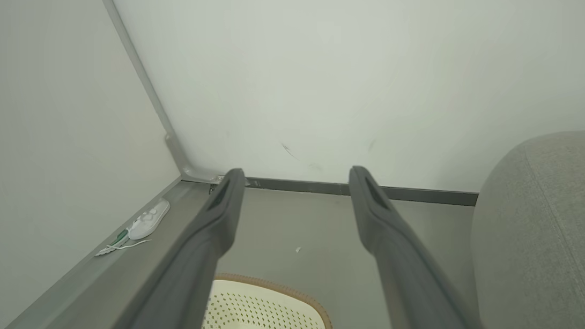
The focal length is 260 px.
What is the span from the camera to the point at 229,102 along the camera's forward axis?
0.775m

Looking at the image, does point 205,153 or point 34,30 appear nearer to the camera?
point 34,30

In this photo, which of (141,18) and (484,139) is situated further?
(141,18)

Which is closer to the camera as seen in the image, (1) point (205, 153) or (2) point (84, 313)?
(2) point (84, 313)

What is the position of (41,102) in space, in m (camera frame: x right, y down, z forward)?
(-0.600, -0.148, 0.588)

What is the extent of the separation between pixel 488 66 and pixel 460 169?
245mm

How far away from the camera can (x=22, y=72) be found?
0.553m

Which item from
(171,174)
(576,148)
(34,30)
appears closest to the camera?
(576,148)

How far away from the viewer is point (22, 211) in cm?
56.4

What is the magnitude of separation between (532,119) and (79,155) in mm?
1053

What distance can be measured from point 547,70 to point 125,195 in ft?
3.466

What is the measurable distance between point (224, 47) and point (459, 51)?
0.532m

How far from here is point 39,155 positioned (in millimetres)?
592

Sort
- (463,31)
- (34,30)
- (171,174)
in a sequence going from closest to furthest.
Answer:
(463,31) → (34,30) → (171,174)

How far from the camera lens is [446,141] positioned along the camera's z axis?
0.616 metres

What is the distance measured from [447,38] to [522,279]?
0.428 metres

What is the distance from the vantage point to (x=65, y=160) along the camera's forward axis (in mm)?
641

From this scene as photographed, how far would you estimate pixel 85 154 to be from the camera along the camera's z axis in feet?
2.240

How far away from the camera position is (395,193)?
74.0 centimetres

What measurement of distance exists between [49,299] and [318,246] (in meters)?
0.703

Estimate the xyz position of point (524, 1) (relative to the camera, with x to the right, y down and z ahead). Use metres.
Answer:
(0.383, -0.269, 0.430)

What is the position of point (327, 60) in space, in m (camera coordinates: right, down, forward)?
(0.080, -0.239, 0.606)

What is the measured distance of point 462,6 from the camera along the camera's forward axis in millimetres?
466
